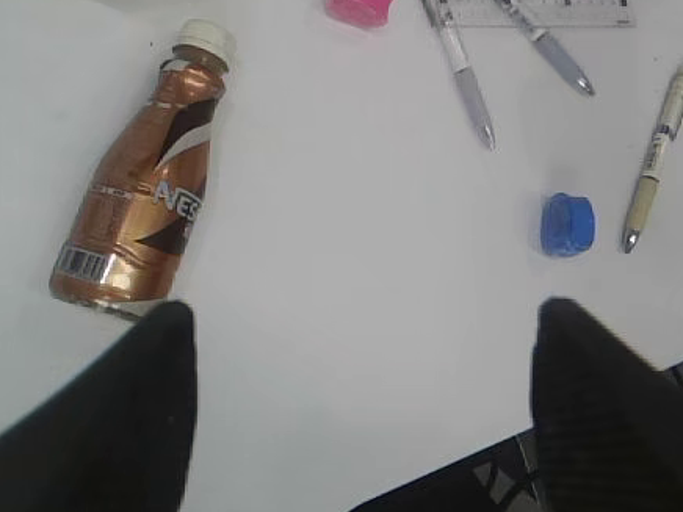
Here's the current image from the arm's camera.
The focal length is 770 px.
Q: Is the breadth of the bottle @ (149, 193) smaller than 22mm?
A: no
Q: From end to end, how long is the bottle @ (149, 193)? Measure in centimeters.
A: 15.3cm
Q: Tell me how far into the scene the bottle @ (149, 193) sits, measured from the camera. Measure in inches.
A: 15.3in
